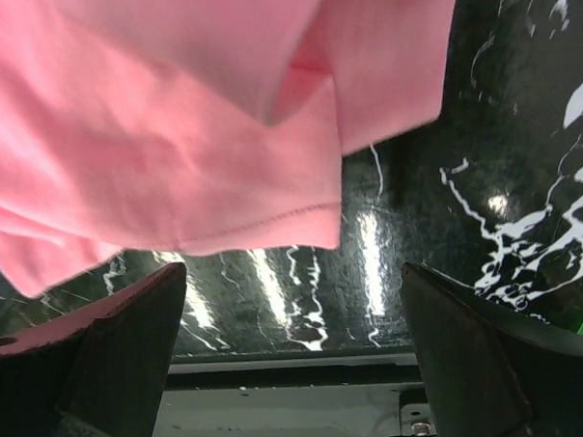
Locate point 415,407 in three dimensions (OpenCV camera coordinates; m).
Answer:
(0.083, 0.127, 0.249)

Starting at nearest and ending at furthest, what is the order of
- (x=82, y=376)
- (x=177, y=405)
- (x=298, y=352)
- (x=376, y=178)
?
(x=82, y=376) < (x=376, y=178) < (x=298, y=352) < (x=177, y=405)

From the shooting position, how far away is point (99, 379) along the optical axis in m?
0.086

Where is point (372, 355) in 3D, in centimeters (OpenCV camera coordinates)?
(4.9, 8.4, 23.0)

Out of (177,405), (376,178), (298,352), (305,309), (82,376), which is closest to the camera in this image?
(82,376)

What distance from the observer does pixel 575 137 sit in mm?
130

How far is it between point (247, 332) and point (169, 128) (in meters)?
0.135

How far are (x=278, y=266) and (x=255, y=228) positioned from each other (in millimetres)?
39

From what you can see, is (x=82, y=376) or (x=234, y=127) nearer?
(x=82, y=376)

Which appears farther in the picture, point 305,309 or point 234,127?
point 305,309

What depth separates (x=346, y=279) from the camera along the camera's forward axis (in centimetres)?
18.5

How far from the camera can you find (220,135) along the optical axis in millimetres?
127

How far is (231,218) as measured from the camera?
0.476 ft

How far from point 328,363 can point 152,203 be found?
16.0 centimetres

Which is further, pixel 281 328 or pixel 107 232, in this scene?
pixel 281 328

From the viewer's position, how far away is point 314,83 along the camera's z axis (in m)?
0.118

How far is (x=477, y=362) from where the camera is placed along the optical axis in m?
0.087

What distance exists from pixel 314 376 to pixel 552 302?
0.148 meters

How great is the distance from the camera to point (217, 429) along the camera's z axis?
1.015ft

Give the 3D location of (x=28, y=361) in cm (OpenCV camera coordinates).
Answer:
(-4.4, 2.4, 6.3)

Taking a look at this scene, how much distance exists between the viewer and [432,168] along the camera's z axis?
14.2 centimetres

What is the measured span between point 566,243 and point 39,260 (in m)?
0.225

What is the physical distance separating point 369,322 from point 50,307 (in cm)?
18.3
